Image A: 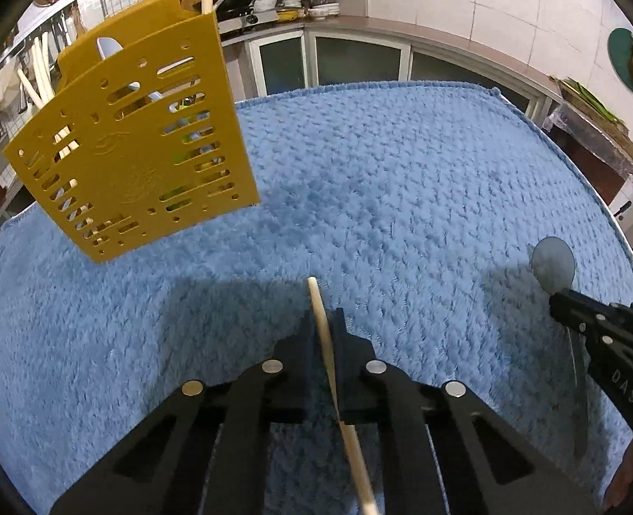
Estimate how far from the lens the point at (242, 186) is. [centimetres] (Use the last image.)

15.9

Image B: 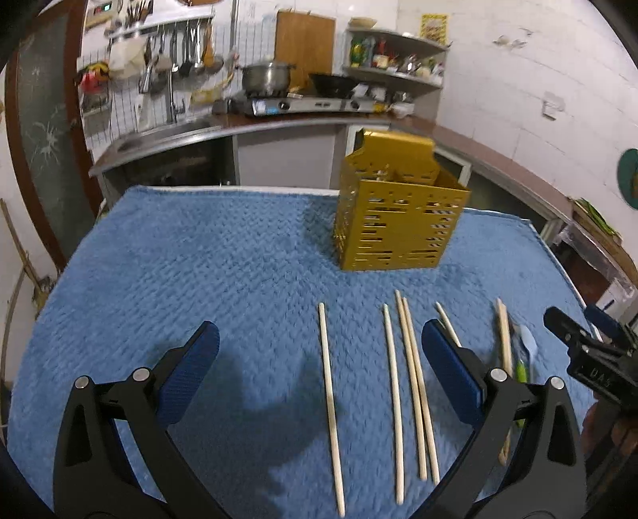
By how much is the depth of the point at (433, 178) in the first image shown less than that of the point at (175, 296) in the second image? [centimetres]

7.9

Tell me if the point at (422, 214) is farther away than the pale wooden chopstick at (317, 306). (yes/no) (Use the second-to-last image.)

Yes.

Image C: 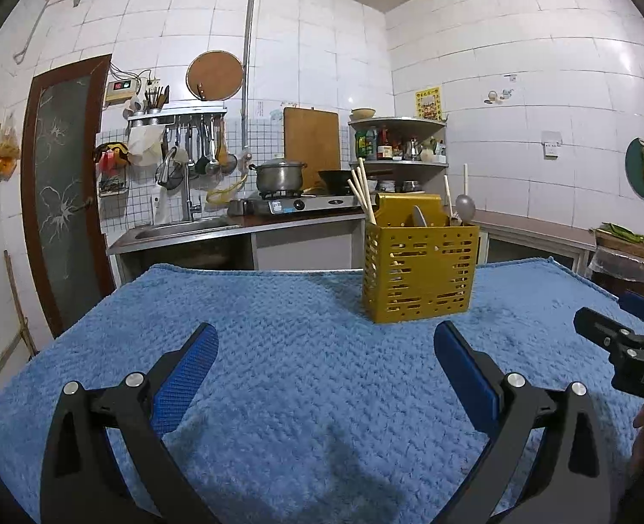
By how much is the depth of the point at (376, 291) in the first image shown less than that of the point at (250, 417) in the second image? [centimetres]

4.2

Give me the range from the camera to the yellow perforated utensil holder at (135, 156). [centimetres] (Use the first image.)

10.9

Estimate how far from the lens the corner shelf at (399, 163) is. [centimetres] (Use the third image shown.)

168.8

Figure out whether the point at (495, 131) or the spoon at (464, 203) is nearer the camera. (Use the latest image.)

spoon at (464, 203)

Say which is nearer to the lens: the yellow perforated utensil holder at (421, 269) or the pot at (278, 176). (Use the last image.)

yellow perforated utensil holder

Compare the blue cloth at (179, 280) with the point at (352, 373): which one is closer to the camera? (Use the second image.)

point at (352, 373)

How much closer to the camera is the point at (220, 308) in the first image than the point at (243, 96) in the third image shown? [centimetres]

121.8

